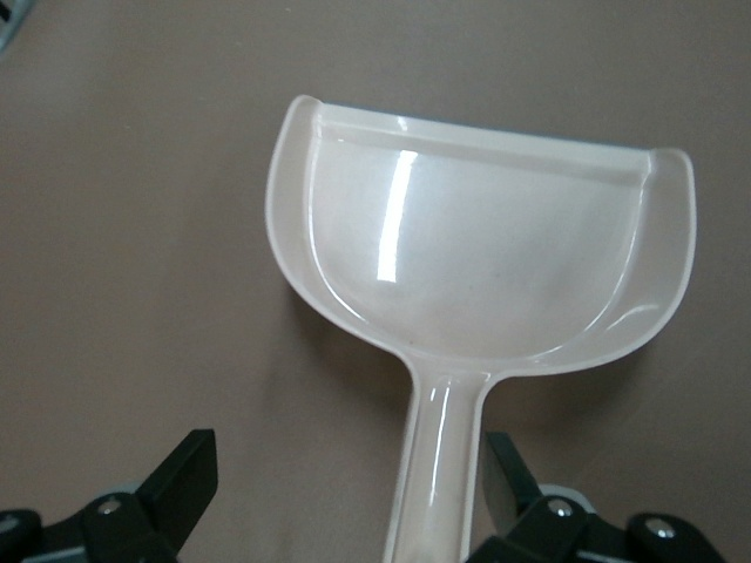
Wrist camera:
Operator: Depth of the handle at (431,516) from the viewer? A rough figure will do. Spell it out.
Robot: eighteen centimetres
Operator: Sideways and up-down adjustment to point the claw at the handle at (431,516)? A rough figure will do. Spell it out.
Robot: right by three centimetres, down by three centimetres
